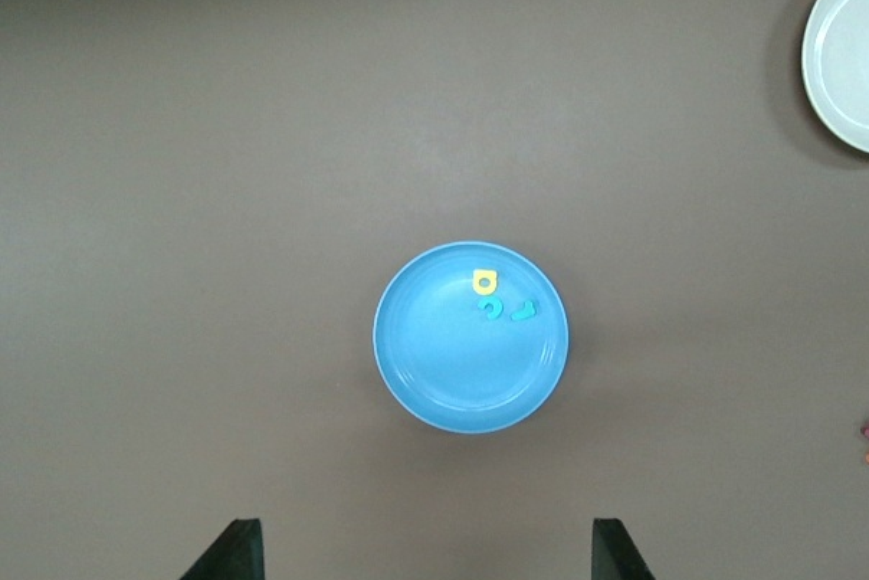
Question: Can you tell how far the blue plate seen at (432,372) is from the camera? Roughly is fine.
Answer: approx. 59 cm

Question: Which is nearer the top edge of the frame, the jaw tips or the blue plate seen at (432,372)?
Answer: the blue plate seen at (432,372)

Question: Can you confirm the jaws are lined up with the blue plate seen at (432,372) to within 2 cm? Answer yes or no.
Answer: no

